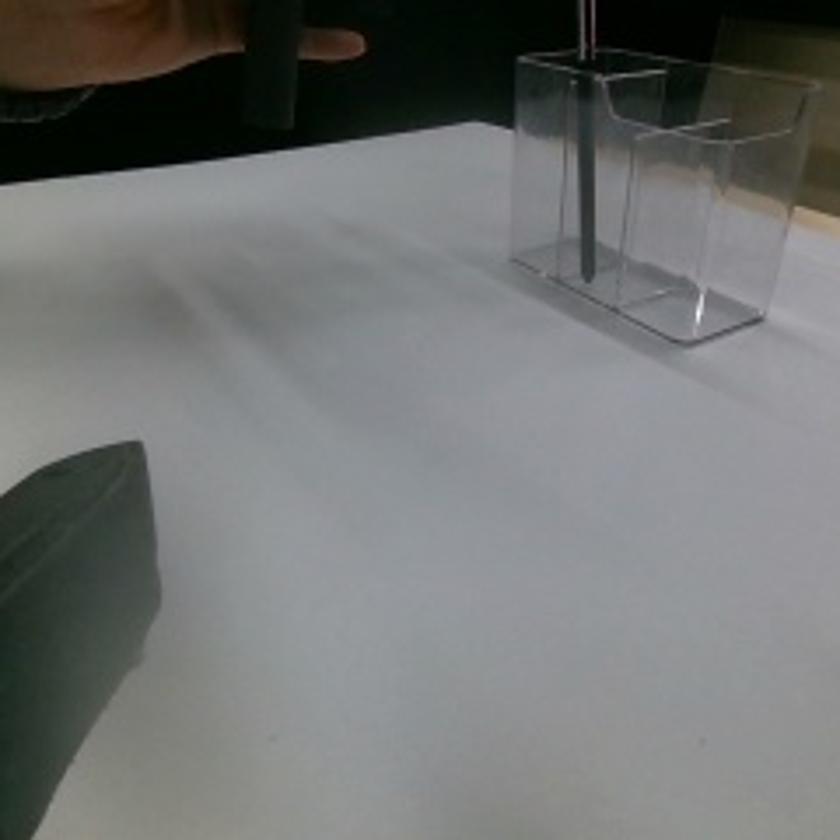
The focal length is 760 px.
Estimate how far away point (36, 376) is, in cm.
31.0
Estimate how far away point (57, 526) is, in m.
0.067
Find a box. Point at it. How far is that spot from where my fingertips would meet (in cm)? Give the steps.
Where the fingertips would meet: at (507, 463), depth: about 11.2 cm
Box: at (659, 183), depth: about 30.2 cm
Ahead = object depth - fingertip depth = 30.2 - 11.2 = 19.0 cm
Right of the fingertips: about 7.6 cm
Down from the fingertips: about -10.0 cm
Total distance = sqrt(ahead^2 + right^2 + down^2) = sqrt(19.0^2 + 7.6^2 + (-10.0)^2) = 22.8 cm
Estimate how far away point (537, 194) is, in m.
0.371
